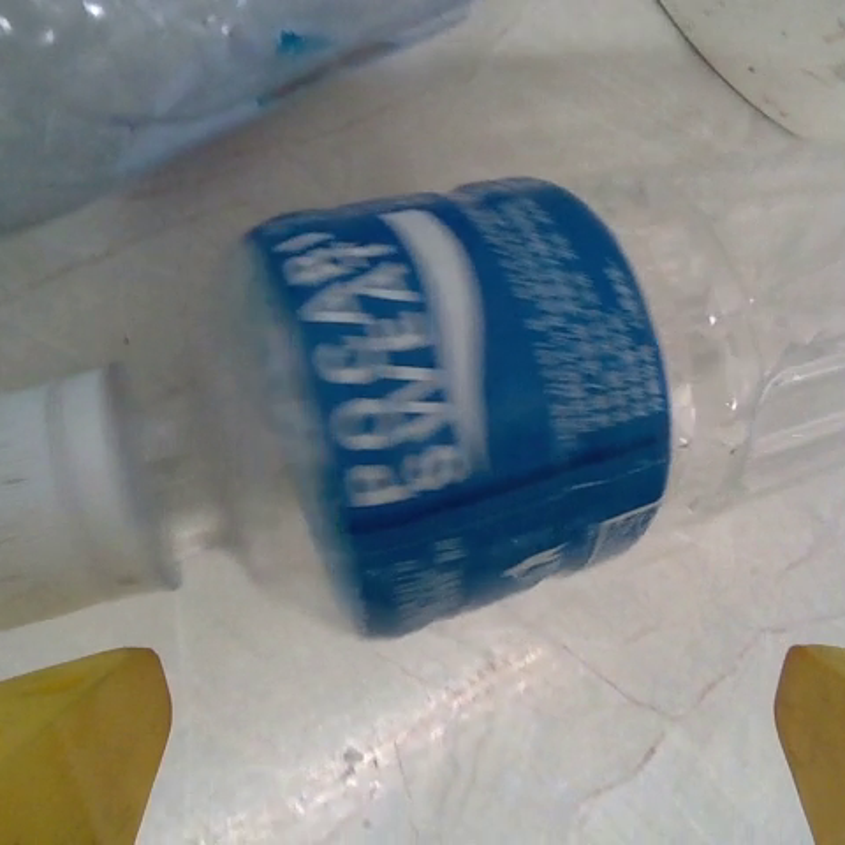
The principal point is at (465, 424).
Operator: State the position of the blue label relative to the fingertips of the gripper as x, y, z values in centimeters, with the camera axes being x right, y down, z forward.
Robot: (0.0, -4.7, -1.1)
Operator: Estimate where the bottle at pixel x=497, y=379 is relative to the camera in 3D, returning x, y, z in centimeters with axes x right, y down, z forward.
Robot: (0.4, -0.5, 8.2)
